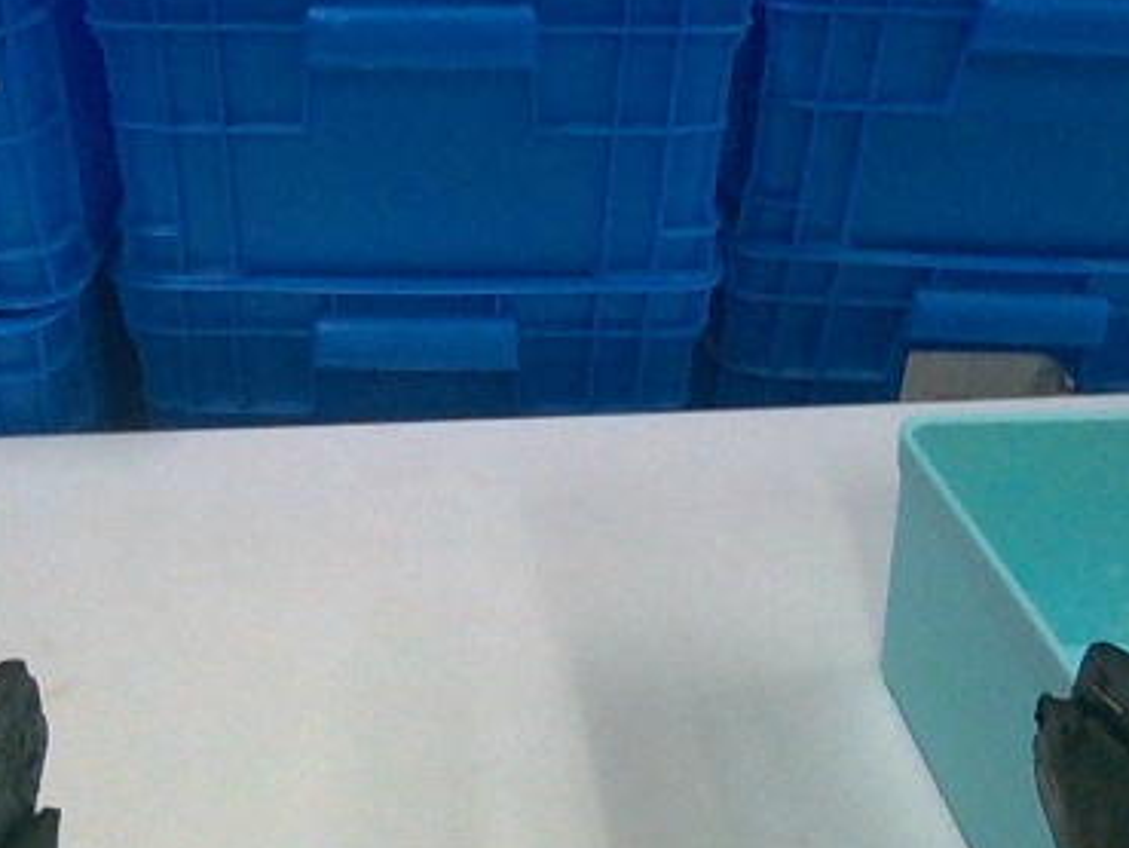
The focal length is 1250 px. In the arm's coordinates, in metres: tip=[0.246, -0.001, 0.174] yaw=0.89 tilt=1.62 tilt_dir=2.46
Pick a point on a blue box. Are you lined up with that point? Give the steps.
Blue box: pixel (968, 613)
Spot straight below the gripper: below the picture
Offset right in the picture ≈ 0.150 m
Offset up in the picture ≈ 0.219 m
Picture right, in the arm's axes = (cos(yaw), sin(yaw)) = (cos(0.89), sin(0.89)) = (0.629, 0.777)
Picture up, in the arm's axes = (-sin(yaw), cos(yaw)) = (-0.777, 0.629)
Move = offset right · picture right + offset up · picture up = 0.150 · (0.629, 0.777) + 0.219 · (-0.777, 0.629) = (-0.076, 0.254) m
New position = tip + move = (0.246, -0.001) + (-0.076, 0.254) = (0.170, 0.253) m
Distance to move = √((-0.076)² + 0.254²) = 0.265 m
Lined up (within 0.02 m)? 0.265 ≥ 0.02, so no
